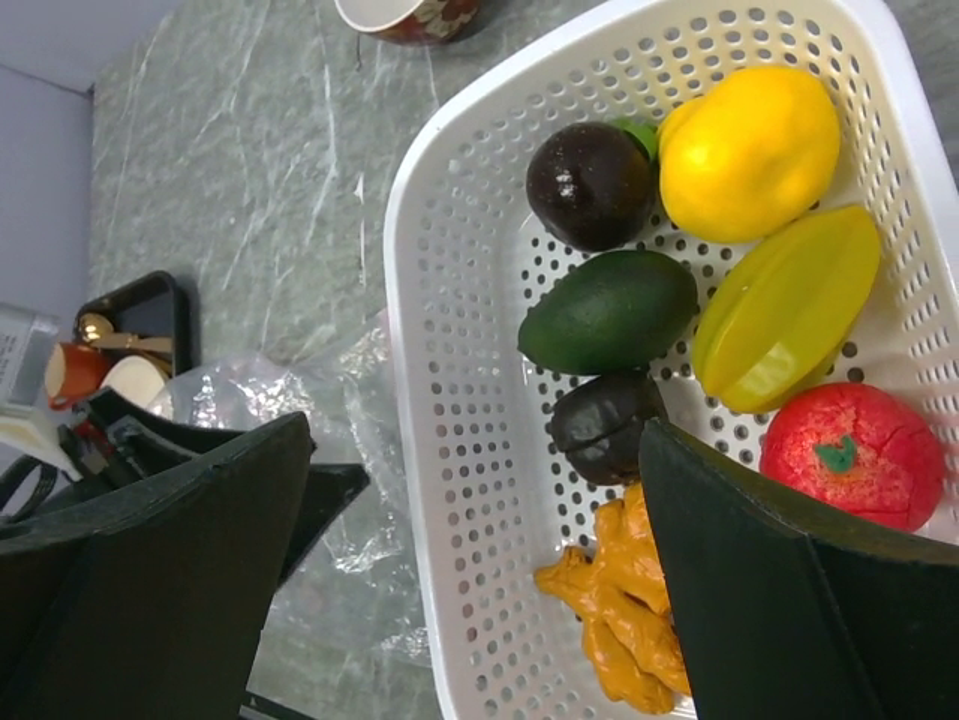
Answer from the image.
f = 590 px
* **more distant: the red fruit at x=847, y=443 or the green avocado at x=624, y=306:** green avocado
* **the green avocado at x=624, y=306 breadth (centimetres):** 5.8
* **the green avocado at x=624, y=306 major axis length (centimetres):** 8.4
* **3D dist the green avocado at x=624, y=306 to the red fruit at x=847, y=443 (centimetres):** 10.6
